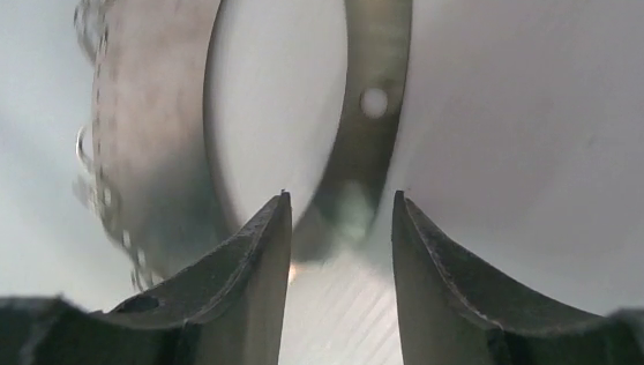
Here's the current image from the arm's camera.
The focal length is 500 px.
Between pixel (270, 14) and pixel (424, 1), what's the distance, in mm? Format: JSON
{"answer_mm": 52}

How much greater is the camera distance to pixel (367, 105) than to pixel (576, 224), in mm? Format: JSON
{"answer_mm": 21}

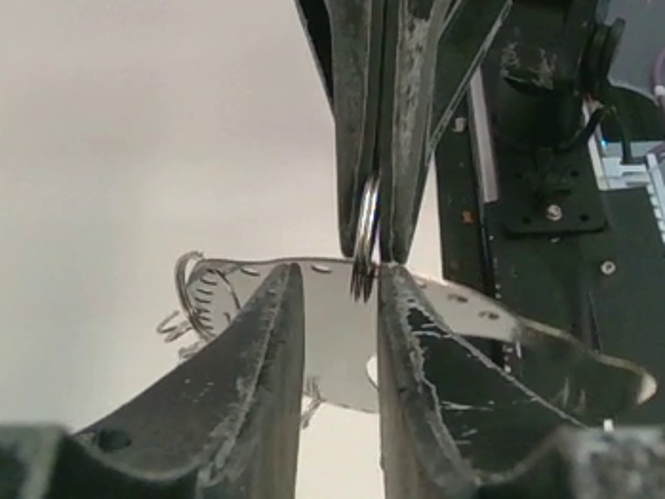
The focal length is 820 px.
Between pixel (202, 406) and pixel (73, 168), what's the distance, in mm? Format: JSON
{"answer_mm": 608}

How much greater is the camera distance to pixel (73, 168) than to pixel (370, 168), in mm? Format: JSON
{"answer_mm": 513}

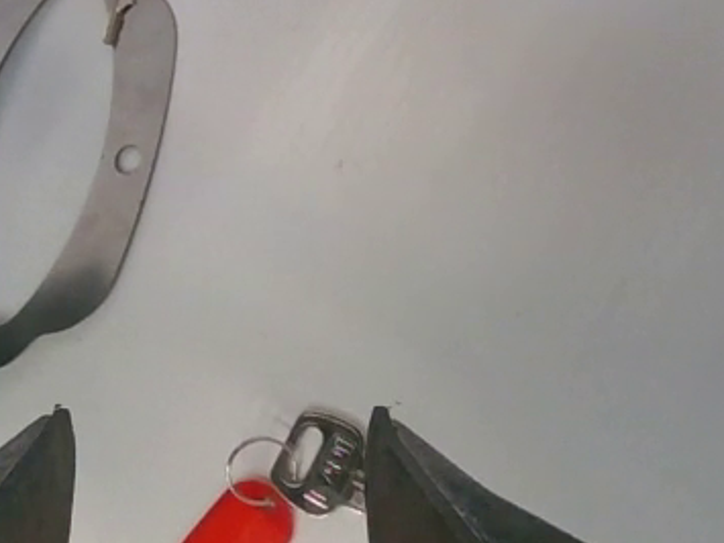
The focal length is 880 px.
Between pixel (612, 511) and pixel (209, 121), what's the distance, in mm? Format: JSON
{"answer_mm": 148}

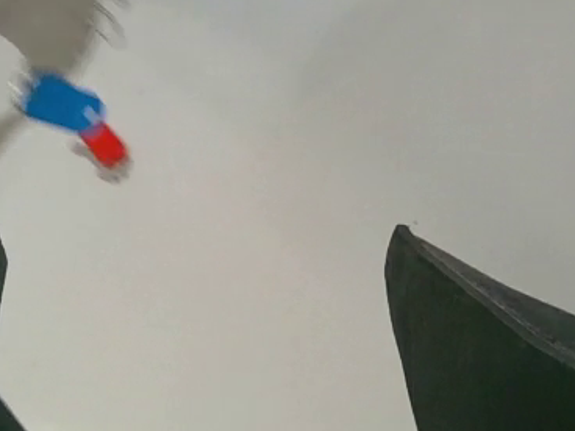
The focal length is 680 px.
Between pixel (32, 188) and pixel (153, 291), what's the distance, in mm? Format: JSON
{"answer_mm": 135}

